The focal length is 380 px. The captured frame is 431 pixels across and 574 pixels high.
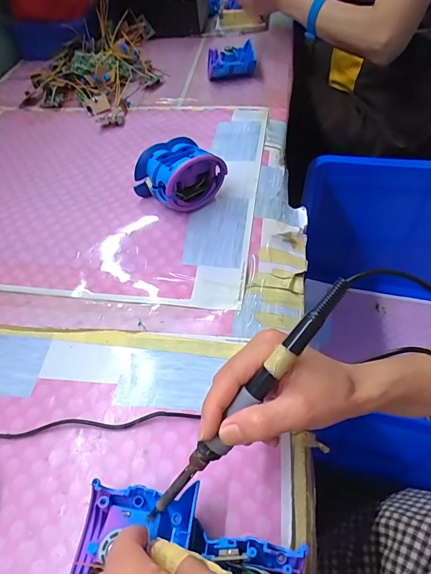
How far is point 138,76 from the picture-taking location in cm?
73.0

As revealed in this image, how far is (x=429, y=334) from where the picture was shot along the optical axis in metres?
0.886

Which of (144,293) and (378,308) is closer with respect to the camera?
(144,293)

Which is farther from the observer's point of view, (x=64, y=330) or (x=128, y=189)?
(x=128, y=189)

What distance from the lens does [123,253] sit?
459 millimetres

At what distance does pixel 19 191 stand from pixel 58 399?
0.327 meters

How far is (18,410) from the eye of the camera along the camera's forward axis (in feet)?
1.174

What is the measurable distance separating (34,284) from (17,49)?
25.59 inches

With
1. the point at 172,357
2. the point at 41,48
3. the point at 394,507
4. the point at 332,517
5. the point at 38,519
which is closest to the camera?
the point at 38,519

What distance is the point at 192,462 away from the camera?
0.261 meters

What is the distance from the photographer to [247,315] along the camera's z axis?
0.405 m

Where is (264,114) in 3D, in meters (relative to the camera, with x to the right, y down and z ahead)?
(0.079, -0.276, 0.612)

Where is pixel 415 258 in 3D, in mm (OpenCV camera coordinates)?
(460, -66, 877)

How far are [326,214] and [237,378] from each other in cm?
64.9

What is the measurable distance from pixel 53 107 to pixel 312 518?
73.4 centimetres

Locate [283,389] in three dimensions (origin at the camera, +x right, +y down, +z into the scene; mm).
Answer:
(45, 68, 252)

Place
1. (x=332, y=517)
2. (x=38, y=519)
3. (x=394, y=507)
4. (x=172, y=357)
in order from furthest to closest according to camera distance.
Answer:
(x=332, y=517) > (x=394, y=507) > (x=172, y=357) > (x=38, y=519)

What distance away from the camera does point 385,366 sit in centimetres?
30.0

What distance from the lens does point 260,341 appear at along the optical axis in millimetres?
262

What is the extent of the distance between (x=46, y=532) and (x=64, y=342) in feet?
0.557

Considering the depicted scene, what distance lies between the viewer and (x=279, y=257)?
44.7cm

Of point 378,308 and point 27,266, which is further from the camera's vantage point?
point 378,308

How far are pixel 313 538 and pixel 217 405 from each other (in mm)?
139
